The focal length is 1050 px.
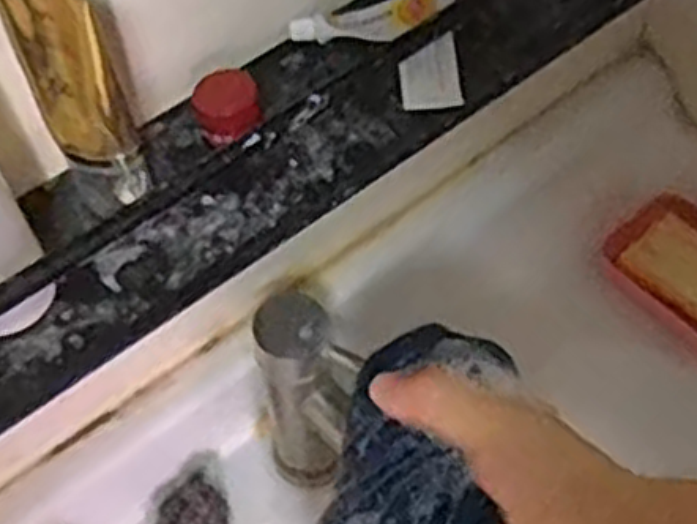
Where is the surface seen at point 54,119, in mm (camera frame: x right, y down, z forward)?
(-128, -63, 459)

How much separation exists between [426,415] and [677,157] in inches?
19.64

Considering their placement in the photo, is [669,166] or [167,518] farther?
[669,166]

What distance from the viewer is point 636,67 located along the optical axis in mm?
838

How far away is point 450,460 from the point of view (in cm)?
41.4

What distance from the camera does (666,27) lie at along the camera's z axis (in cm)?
80.7

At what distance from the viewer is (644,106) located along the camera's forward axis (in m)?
0.84

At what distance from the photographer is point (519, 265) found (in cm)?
80.7

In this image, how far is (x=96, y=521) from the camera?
2.327 ft

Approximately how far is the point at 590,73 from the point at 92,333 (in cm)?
51.4

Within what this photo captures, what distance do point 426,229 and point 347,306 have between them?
0.292ft

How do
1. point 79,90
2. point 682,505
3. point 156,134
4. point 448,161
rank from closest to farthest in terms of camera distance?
point 682,505 < point 79,90 < point 156,134 < point 448,161

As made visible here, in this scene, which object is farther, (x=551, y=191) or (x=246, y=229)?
(x=551, y=191)

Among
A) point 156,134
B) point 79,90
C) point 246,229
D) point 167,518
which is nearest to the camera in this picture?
point 79,90

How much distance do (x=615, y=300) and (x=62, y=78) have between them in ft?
1.65

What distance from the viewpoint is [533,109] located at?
0.83 meters

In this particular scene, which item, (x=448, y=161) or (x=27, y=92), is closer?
(x=27, y=92)

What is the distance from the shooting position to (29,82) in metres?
0.45

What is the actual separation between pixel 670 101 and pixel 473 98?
364mm

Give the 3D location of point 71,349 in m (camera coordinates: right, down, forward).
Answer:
(-0.120, 0.038, 0.462)

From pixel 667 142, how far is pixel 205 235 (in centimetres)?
47.9

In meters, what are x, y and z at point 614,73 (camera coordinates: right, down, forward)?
(0.215, -0.152, 0.838)

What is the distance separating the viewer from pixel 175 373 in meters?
0.71
